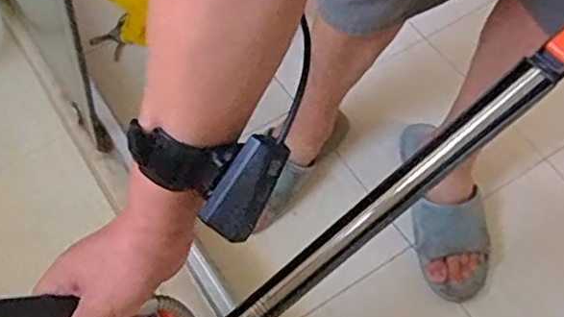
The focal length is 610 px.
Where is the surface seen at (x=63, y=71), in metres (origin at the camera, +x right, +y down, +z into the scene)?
(-0.360, -0.143, 0.959)

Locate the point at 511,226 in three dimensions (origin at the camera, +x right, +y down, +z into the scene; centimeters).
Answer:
(36.3, 10.7, 109.1)

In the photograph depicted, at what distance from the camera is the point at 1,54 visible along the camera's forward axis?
3.480 feet

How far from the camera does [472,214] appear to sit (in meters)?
1.051

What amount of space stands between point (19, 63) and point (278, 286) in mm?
717

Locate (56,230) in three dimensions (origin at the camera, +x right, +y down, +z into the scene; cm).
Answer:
(-36.1, 11.5, 93.9)

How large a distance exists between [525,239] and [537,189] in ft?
0.335

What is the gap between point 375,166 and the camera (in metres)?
1.127

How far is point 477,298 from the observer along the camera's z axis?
1022mm

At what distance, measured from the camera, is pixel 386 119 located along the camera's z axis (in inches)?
45.55

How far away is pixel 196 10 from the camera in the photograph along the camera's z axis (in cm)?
33.7

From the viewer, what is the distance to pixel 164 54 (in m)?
0.358

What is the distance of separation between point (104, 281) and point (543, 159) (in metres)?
0.949

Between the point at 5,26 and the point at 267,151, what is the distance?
86.3cm

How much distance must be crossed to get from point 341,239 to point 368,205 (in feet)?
0.136

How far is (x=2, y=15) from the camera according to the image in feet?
3.424

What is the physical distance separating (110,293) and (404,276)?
65.6 centimetres

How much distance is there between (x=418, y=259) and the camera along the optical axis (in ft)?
3.311
